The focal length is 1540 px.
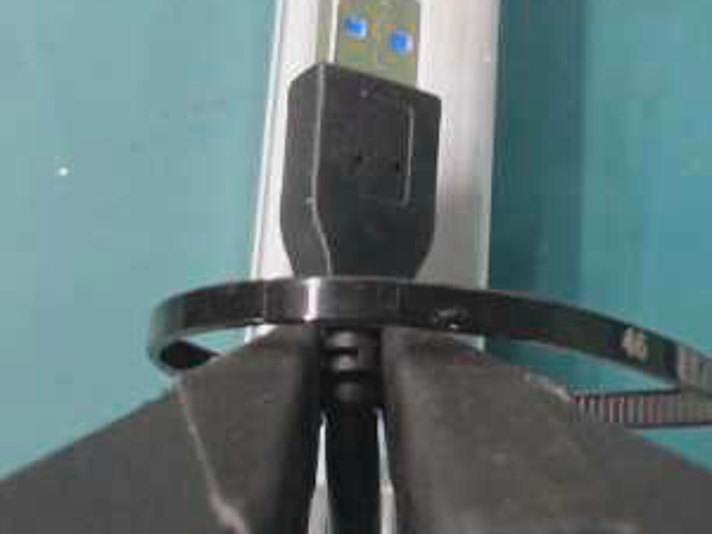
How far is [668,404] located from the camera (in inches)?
7.38

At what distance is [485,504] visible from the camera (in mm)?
90

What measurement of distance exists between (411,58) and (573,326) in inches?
1.58

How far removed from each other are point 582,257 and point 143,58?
0.074 metres

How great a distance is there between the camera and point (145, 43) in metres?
0.239

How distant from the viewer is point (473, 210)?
204 millimetres

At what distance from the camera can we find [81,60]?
237 mm

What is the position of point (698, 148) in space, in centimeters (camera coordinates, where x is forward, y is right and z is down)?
(24.8, 5.5, -1.9)

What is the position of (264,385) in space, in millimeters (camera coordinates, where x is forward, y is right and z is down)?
(124, -7, 10)

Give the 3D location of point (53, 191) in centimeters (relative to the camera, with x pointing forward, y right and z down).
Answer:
(22.8, -4.5, -1.1)

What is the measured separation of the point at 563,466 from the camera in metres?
0.098

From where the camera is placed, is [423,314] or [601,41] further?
[601,41]

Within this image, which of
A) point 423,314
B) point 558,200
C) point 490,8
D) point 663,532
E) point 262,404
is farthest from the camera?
point 558,200

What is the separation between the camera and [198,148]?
234 millimetres

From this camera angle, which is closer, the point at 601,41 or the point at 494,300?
the point at 494,300

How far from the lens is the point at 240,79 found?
0.239 meters

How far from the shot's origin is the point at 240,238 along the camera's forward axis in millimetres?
229

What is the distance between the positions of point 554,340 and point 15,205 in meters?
0.103

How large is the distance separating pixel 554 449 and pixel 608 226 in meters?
0.142

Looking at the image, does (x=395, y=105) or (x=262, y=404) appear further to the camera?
(x=395, y=105)

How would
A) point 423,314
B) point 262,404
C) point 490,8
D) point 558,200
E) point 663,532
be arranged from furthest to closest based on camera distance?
point 558,200
point 490,8
point 423,314
point 262,404
point 663,532

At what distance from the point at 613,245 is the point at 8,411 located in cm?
9.5
